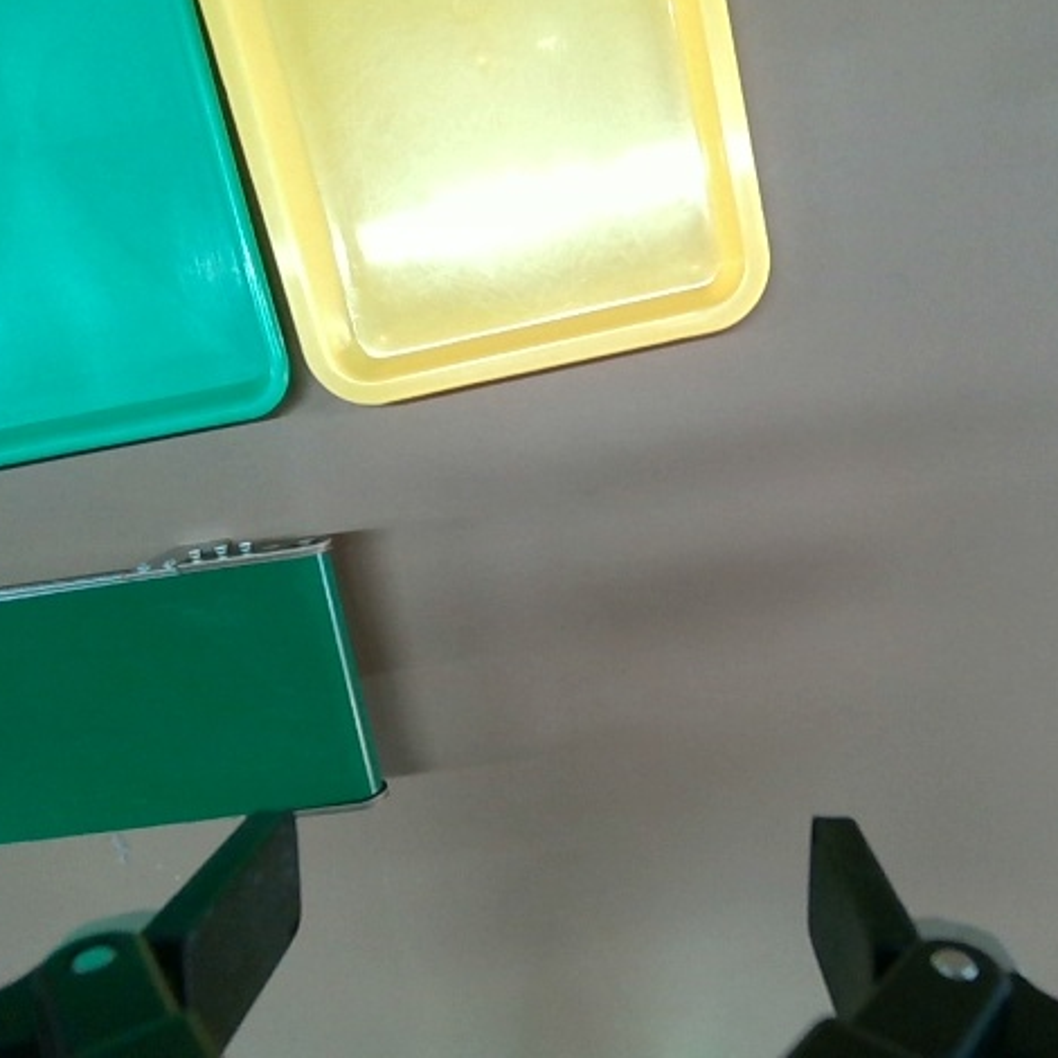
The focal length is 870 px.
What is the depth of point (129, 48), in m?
0.474
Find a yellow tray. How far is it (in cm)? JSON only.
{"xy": [491, 183], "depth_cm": 48.9}
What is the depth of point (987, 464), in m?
0.523
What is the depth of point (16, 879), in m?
0.603
